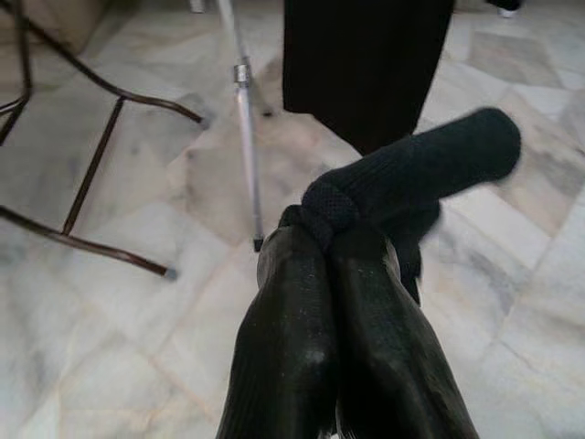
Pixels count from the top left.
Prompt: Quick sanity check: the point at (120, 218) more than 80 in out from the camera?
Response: No

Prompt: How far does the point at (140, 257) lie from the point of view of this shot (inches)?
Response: 29.6 in

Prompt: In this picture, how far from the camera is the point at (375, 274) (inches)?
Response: 2.6 in

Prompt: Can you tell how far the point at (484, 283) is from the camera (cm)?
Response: 78.6 cm

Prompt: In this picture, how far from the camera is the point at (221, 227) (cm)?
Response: 87.1 cm

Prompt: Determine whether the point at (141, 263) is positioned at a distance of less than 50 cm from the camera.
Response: No

